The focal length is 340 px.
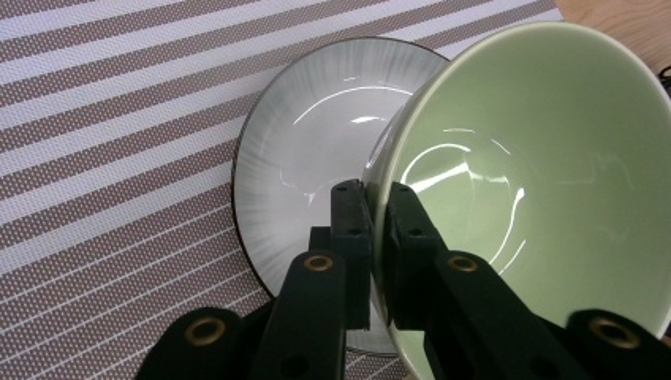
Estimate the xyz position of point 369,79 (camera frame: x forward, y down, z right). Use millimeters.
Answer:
(217, -70, 21)

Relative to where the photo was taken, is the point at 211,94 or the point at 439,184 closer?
the point at 439,184

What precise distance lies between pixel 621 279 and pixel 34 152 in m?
0.291

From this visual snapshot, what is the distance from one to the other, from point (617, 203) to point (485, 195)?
0.190 ft

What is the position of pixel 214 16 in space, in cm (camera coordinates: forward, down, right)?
(21.1, -10.8, -7.6)

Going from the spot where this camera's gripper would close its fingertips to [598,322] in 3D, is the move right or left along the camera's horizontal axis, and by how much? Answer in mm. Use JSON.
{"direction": "right", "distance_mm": 37}

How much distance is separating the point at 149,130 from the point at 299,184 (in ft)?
0.292

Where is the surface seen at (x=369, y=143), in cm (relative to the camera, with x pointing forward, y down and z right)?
(22.1, -3.1, 2.1)

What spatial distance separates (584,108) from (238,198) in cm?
16.2

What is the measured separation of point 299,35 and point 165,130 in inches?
4.10

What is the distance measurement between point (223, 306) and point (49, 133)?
12.9 centimetres

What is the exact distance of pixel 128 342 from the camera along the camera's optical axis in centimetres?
17.4

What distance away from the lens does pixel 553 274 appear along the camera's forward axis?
6.85 inches

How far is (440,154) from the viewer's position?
0.177 metres

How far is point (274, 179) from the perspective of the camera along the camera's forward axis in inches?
7.66

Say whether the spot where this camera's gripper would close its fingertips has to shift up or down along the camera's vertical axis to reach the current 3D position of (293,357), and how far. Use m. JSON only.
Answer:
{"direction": "down", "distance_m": 0.017}

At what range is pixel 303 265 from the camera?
0.236ft

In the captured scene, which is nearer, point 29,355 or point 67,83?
point 29,355

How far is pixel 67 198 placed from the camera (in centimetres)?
17.6

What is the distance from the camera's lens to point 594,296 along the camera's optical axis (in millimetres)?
161

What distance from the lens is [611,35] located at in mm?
307

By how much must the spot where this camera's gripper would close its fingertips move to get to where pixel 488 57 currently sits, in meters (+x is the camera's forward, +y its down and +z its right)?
(0.009, -0.055, 0.045)

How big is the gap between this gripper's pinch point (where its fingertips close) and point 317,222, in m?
0.092

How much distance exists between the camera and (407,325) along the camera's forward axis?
82mm

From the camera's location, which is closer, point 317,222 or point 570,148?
point 570,148
